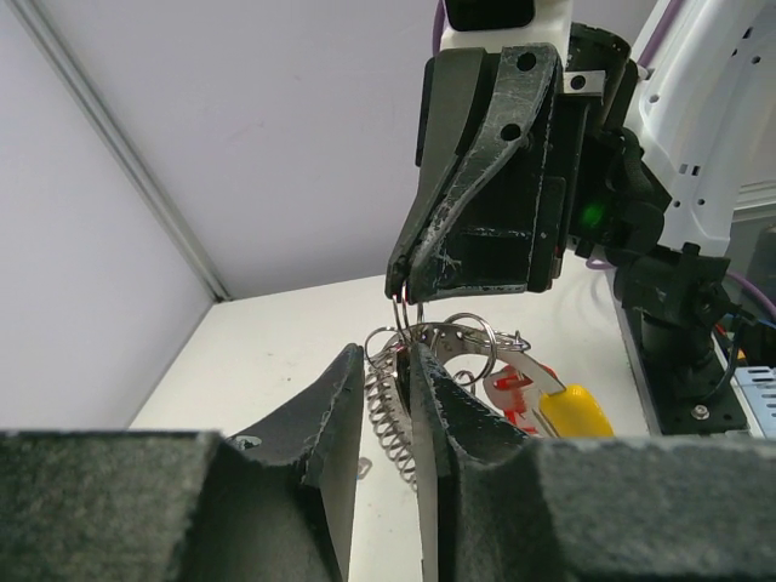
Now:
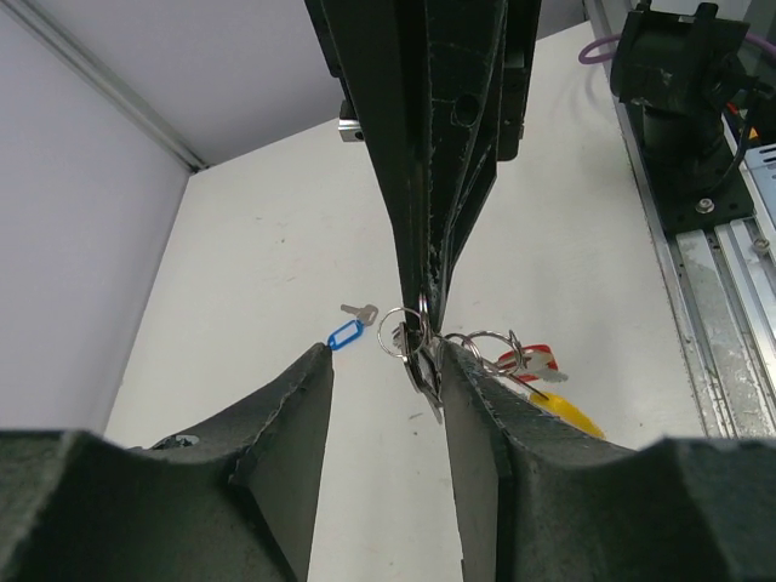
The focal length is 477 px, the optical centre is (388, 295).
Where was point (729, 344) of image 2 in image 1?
hidden
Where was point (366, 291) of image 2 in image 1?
[363, 443]
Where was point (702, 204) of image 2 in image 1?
[698, 410]
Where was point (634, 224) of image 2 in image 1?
[634, 419]
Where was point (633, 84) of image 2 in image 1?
[633, 294]
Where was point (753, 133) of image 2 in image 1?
[741, 354]
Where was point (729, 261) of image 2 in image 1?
hidden
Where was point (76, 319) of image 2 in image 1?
[61, 419]
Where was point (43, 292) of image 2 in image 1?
[39, 385]
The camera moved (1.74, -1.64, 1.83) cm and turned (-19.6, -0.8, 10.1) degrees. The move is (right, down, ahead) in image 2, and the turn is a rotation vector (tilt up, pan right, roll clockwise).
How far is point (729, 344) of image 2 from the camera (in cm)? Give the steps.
Match in image 1: hidden, so can't triangulate
Depth ≈ 36.7 cm
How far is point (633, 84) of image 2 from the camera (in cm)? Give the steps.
Match in image 1: (633, 294)
Lens distortion: small
Corrected for the turn = (633, 294) rotated by (19.6, 0.8, -10.1) degrees = (642, 75)
Shift in x = 642 - 633 = 9 px, too small to triangulate
Depth ≈ 37.9 cm
